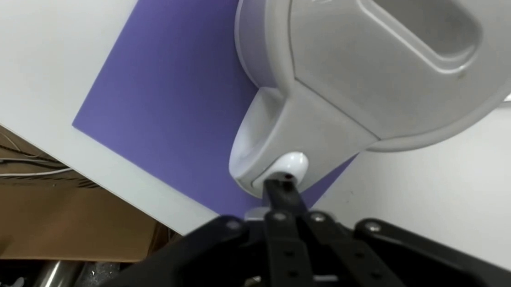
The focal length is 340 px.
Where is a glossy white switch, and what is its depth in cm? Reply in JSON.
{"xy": [292, 163], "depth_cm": 17.2}
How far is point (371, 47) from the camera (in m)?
0.139
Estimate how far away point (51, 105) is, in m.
0.329
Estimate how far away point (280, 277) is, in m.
0.087
